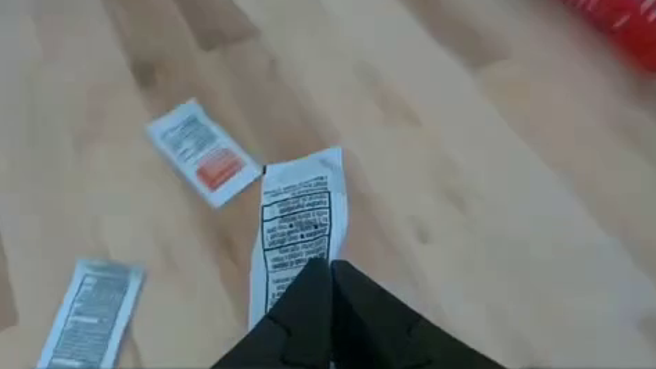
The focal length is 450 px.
Could you estimate how far pixel (588, 283) is from the camera? I need it in centimetres.
Looks like 21.2 centimetres.

What is the depth value of pixel (157, 70)? I need it in centimetres.
It's about 26.1 centimetres away.

How far would I have to move to get from pixel (506, 133) to pixel (240, 296) in a straight line? I need it in centimetres.
16.4 centimetres or so.

the depth at pixel (161, 254)? I need it in centimetres.
Roughly 20.3 centimetres from the viewpoint.

What's the camera's distance to pixel (240, 296)? I need it in centimetres.
Looks like 19.7 centimetres.

How far is pixel (115, 64) from where the picture was taken? I need it in centimetres.
It's about 26.1 centimetres away.

